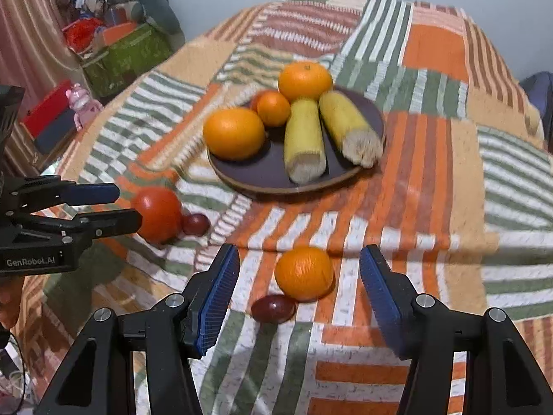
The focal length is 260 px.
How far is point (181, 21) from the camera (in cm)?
122.9
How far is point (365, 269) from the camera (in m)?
0.102
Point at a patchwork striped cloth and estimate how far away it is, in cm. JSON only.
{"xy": [467, 206], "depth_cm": 18.7}
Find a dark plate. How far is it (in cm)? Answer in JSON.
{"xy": [262, 173], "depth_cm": 24.1}
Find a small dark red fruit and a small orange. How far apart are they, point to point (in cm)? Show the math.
Small dark red fruit: pixel (276, 308), depth ≈ 14.6 cm
Small orange: pixel (304, 272), depth ≈ 14.6 cm
Difference across the image ≈ 3.0 cm
Depth difference = 14.6 − 14.6 = 0.0 cm
Straight-line distance = √(difference across the image² + depth difference²) = √(3.0² + 0.0²) = 3.0 cm
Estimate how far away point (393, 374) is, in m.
0.115
